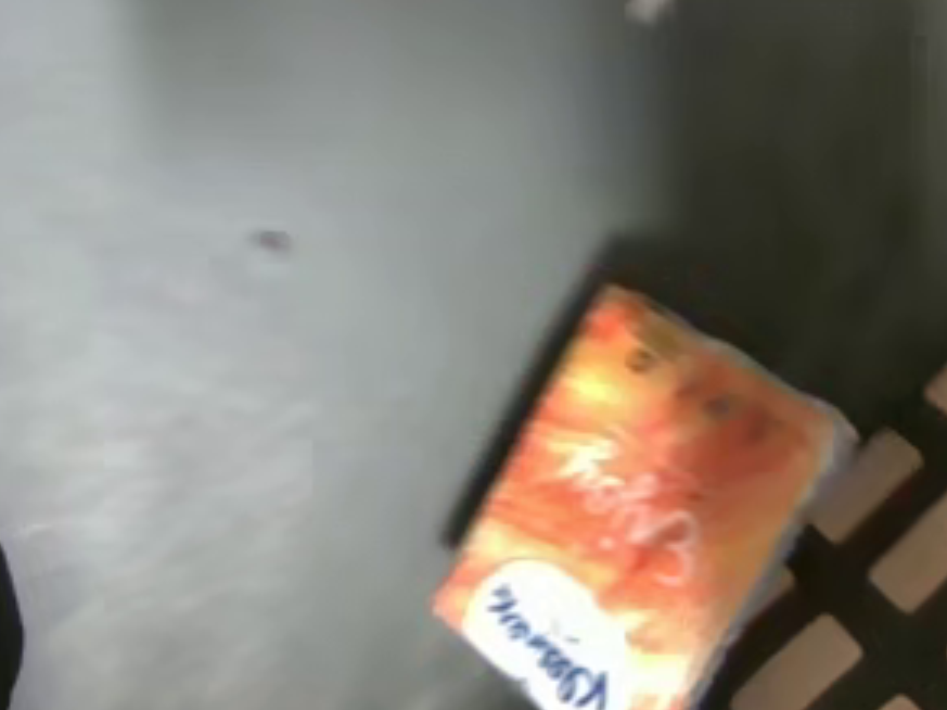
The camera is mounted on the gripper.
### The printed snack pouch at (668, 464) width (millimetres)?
Approximately 52 millimetres

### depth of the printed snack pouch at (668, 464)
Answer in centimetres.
Approximately 19.0 centimetres

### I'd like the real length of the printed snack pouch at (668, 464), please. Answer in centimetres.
Approximately 7.4 centimetres

